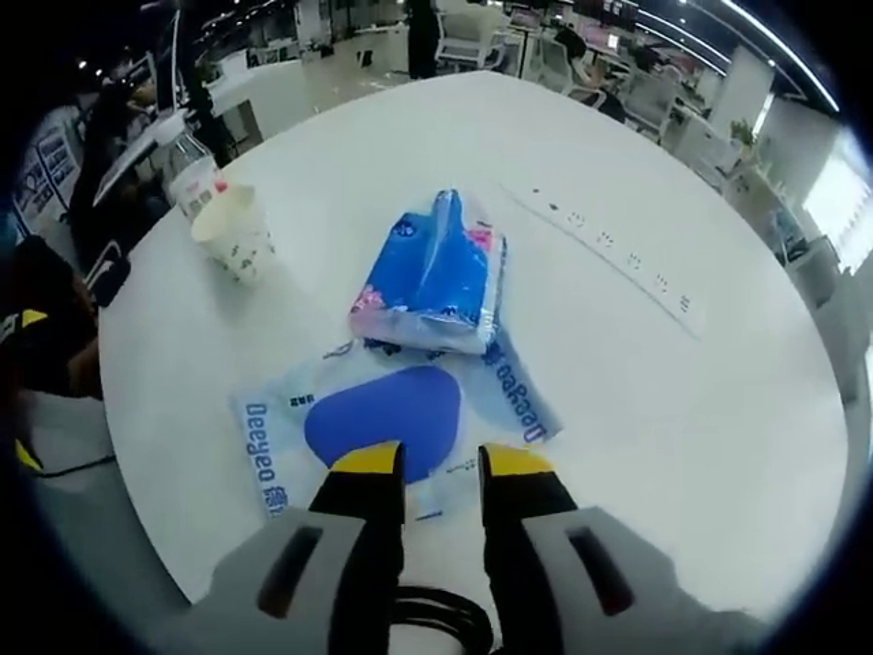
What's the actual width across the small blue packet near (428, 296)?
About 10.6 cm.
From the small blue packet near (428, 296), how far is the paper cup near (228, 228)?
About 17.0 cm.
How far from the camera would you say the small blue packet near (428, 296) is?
About 19.2 cm.
